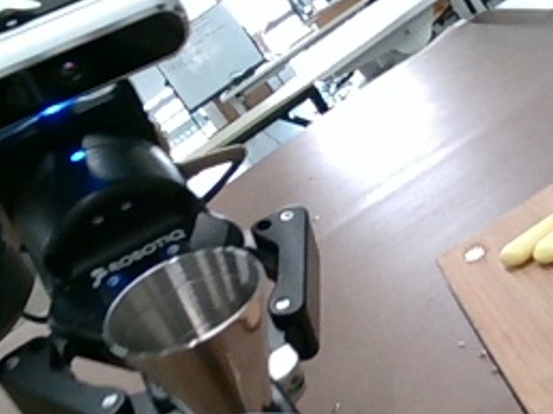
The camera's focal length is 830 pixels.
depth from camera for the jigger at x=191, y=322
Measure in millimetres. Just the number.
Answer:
233
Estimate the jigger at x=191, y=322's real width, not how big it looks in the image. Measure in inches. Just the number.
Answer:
2
